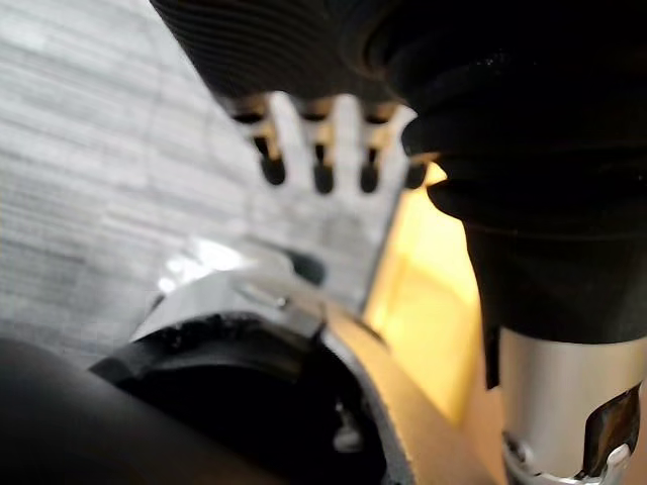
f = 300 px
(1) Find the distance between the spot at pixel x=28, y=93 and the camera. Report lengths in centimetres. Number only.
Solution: 49.2
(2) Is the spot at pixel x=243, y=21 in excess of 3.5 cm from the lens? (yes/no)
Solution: yes
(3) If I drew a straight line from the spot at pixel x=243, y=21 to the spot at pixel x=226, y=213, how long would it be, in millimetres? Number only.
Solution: 530
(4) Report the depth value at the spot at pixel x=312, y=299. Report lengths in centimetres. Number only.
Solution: 16.8
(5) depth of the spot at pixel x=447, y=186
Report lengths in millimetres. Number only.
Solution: 62
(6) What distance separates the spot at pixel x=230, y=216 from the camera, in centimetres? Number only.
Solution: 57.3
